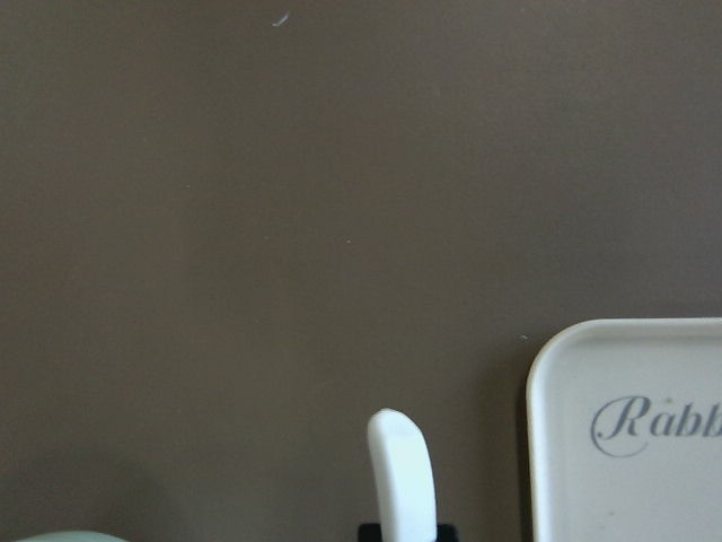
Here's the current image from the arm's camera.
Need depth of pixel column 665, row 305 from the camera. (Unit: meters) 0.238m
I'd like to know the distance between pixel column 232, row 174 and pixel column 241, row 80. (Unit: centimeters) 5.1cm
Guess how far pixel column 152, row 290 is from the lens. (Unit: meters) 0.282m
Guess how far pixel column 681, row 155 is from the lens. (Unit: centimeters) 24.1cm
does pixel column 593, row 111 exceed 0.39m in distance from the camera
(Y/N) N
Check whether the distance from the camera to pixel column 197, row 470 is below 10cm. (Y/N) N
